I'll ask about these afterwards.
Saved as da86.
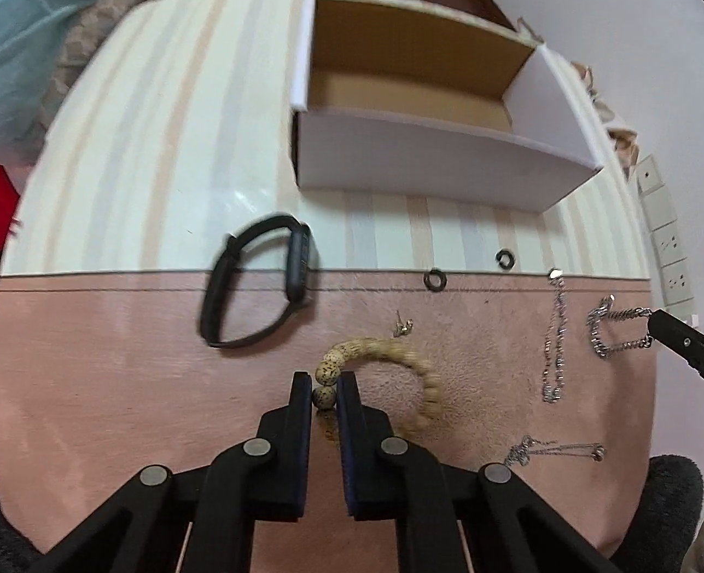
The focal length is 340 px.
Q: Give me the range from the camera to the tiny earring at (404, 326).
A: About 18.6 cm.
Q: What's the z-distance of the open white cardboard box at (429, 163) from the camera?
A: About 16.9 cm.
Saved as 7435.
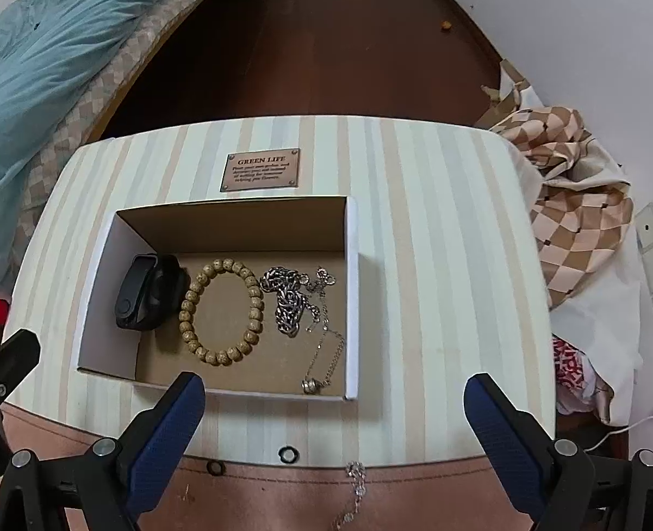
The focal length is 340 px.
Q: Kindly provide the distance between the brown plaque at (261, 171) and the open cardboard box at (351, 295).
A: About 18.5 cm.
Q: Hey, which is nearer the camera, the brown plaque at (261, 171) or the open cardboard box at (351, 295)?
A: The open cardboard box.
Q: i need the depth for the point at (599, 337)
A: About 44.3 cm.
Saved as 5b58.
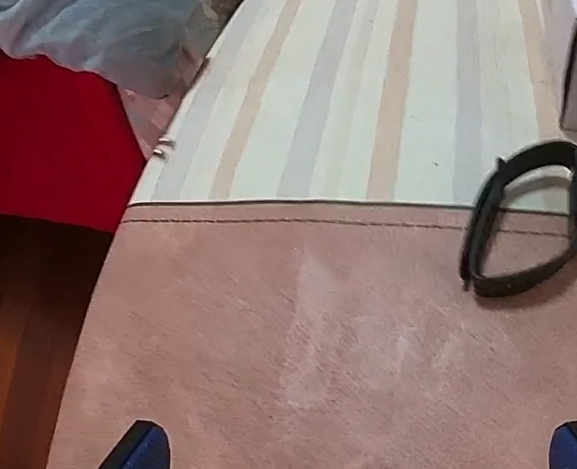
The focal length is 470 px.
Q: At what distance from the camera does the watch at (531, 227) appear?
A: About 18.3 cm.
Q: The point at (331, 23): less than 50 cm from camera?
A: Yes.
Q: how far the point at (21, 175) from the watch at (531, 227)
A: About 63.8 cm.
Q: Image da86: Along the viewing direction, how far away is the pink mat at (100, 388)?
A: About 14.8 cm.
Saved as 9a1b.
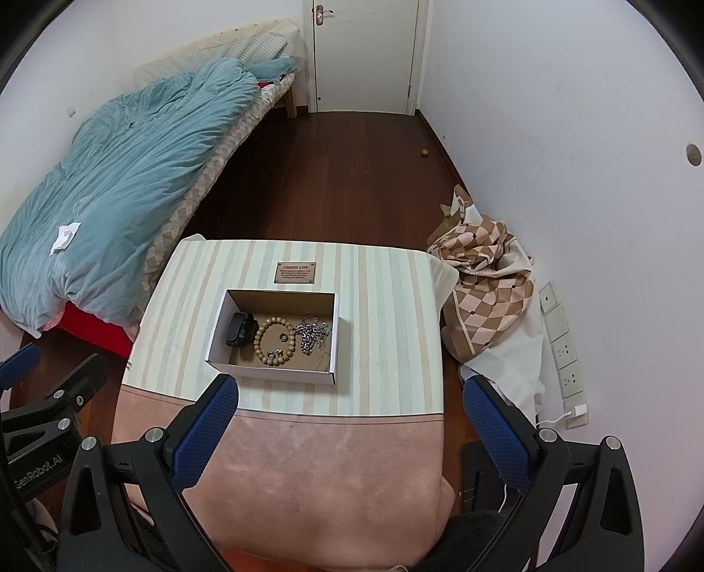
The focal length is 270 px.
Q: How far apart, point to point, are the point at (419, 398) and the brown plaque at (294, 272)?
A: About 31.2 cm.
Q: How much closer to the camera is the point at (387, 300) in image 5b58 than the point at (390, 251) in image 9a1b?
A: 34.2 cm.
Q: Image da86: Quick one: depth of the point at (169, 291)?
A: About 16.9 cm.
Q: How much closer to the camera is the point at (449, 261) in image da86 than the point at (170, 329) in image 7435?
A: 4.5 cm.
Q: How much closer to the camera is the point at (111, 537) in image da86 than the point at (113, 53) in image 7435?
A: 43.2 cm.
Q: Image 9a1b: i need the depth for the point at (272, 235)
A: About 116.9 cm.
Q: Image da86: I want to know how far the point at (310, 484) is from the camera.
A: About 15.7 cm.
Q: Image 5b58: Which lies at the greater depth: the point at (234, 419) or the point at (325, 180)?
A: The point at (325, 180).
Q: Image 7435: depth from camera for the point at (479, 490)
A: About 18.2 cm.
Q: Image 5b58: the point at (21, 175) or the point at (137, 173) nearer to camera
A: The point at (137, 173).
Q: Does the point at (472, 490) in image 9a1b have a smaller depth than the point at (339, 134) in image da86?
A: No.
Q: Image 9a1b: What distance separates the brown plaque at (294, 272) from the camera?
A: About 50.0 cm.
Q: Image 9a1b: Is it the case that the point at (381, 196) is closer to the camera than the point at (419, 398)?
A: No.
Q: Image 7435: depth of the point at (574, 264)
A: About 49.8 cm.
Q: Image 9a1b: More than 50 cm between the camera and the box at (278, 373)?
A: No.
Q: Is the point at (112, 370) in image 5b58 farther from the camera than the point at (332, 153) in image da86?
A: Yes.
